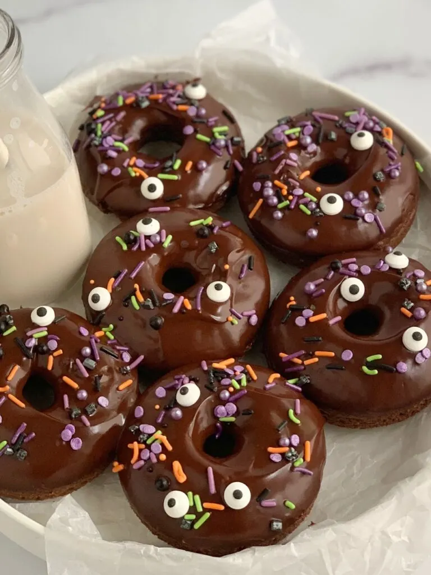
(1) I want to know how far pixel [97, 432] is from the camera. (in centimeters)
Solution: 40.7 cm or so.
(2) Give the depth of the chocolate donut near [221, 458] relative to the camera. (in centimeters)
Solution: It's 41.1 cm away.
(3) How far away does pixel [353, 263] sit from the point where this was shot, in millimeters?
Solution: It's 444 mm away.
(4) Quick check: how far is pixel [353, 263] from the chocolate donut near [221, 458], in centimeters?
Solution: That's roughly 10.3 cm.
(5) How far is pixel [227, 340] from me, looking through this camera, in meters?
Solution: Approximately 0.431 m.
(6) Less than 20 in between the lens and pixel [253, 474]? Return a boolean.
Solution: True
